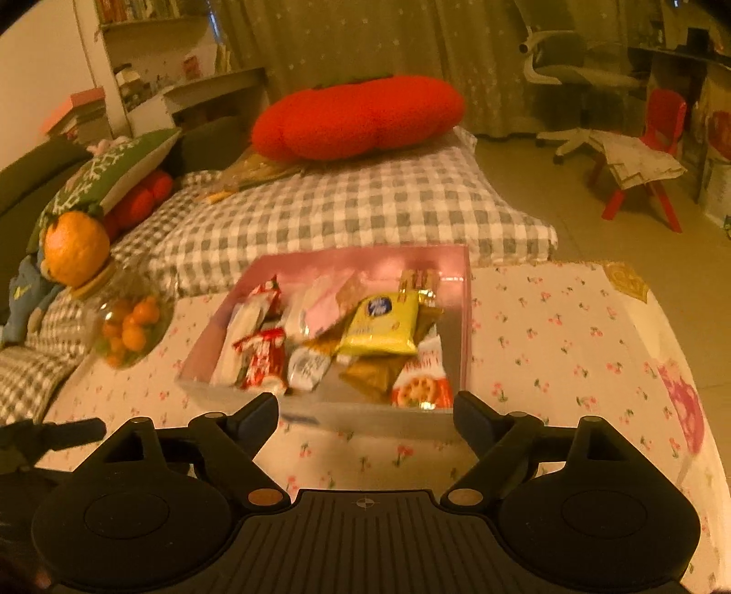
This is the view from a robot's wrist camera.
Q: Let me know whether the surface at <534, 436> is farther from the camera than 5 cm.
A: yes
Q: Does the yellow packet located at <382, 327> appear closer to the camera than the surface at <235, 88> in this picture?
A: yes
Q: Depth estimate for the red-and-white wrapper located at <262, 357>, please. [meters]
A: 0.286 m
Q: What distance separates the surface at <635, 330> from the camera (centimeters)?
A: 26.6 cm
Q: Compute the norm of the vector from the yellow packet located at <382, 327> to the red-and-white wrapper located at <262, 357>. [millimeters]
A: 108 mm
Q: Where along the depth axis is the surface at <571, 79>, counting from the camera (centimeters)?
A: 105.4 cm
